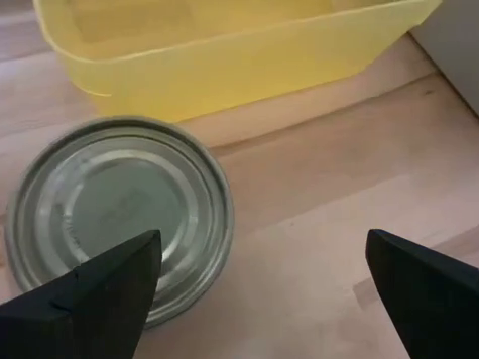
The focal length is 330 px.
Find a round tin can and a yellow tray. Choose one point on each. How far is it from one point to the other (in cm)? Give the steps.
Round tin can: at (121, 214), depth ≈ 11.6 cm
Yellow tray: at (213, 45), depth ≈ 12.0 cm
Difference in the image plane ≈ 7.0 cm
Depth difference = 12.0 - 11.6 = 0.4 cm
Distance = √(difference in the image plane² + depth difference²) = √(7.0² + 0.4²) = 7.0 cm
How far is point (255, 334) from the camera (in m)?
0.153
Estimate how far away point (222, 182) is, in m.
0.129
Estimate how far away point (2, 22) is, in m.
0.181
